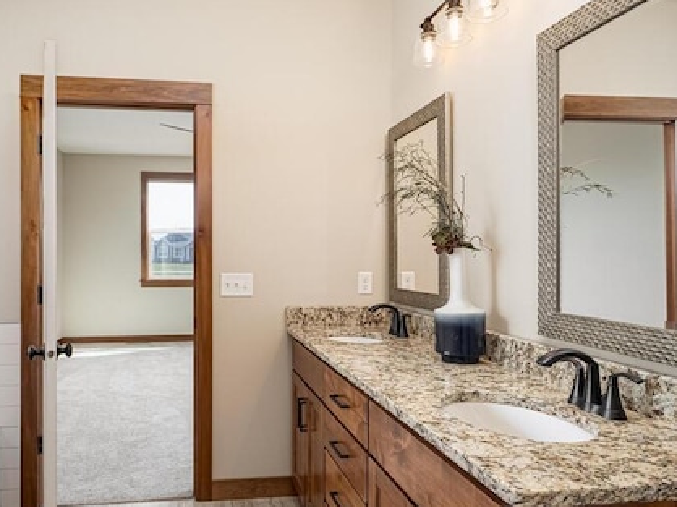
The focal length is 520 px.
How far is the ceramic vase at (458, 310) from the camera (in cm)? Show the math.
Edge pixels: (460, 248), (459, 364)
Actual span ≈ 39.9 cm
Apparent span = √((460 - 459)² + (364 - 248)²) = 116 px
Distance = focal length × actual span / apparent span = 520 × 39.9 / 116 = 178.9 cm
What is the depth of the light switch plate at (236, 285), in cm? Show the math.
Edge pixels: (219, 285), (253, 285)
Actual span ≈ 17.6 cm
Apparent span = 253 - 219 = 34 px
Distance = focal length × actual span / apparent span = 520 × 17.6 / 34 = 269.2 cm
